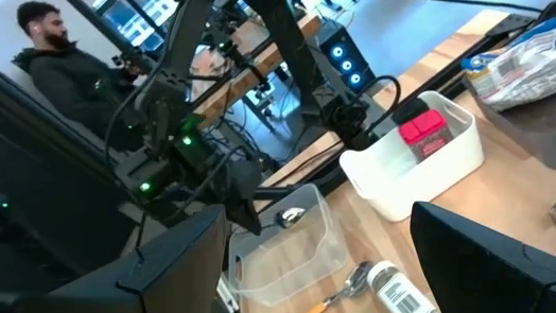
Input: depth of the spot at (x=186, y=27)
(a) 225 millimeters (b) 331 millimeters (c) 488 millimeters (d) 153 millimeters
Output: c
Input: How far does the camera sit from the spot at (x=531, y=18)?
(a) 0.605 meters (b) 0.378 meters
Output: a
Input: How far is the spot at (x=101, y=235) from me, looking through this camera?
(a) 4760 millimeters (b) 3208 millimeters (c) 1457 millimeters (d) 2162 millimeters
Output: b
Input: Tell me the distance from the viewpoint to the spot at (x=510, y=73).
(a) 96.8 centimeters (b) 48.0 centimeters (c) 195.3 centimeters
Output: b
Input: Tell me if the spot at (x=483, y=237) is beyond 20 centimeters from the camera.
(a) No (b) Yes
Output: a
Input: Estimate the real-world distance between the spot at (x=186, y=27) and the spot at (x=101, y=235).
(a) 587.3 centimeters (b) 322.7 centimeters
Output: b
